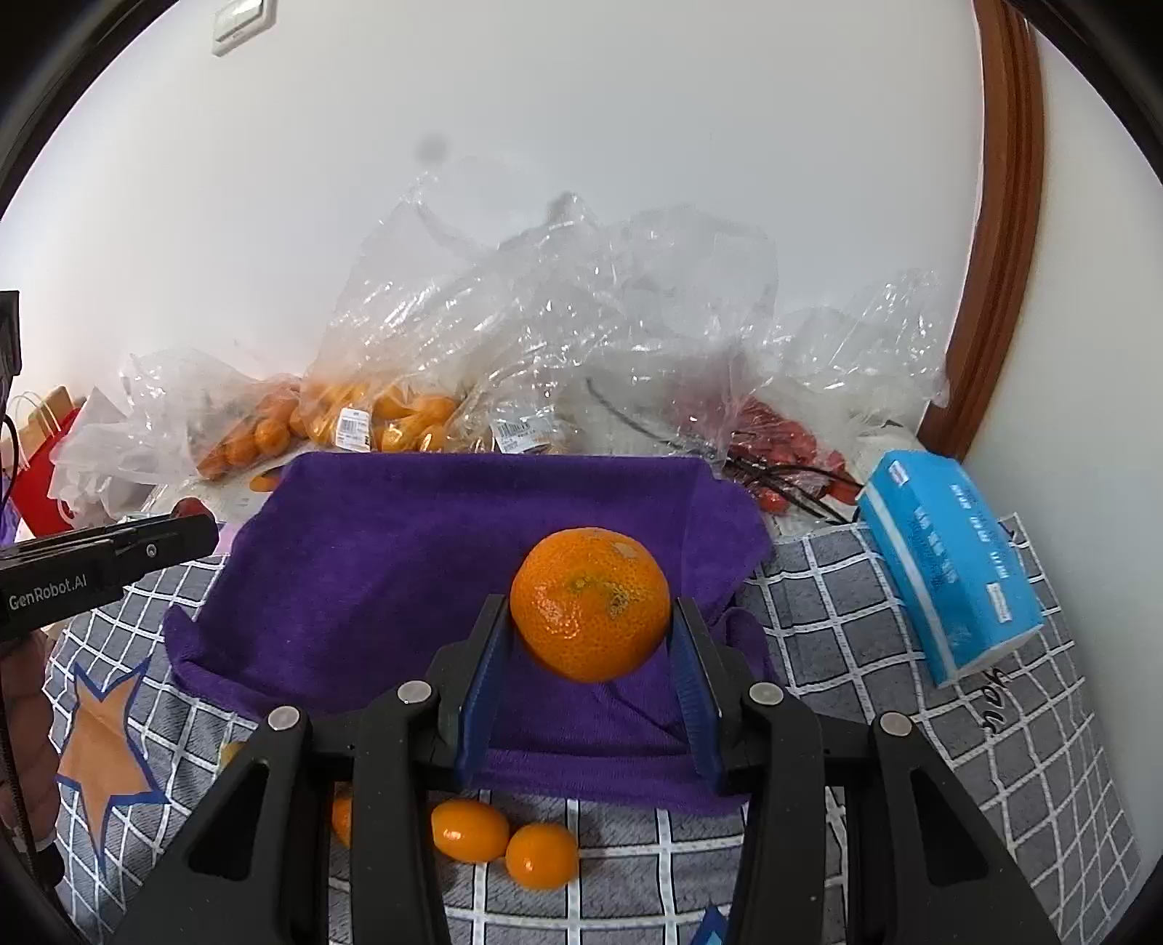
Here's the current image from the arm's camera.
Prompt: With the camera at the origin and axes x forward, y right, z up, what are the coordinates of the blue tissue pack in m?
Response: 0.191, 0.212, -0.047

